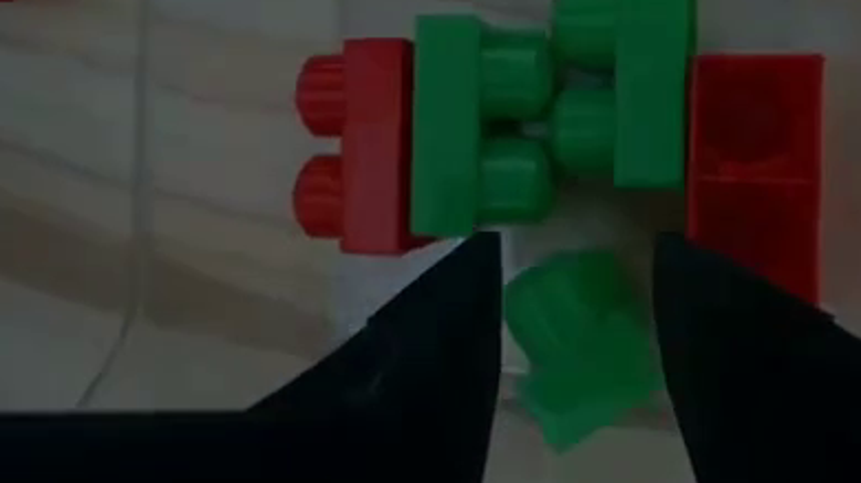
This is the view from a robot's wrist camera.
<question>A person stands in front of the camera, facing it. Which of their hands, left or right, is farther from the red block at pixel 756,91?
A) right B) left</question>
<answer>A)</answer>
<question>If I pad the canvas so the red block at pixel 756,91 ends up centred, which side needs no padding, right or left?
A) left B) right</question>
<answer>A)</answer>
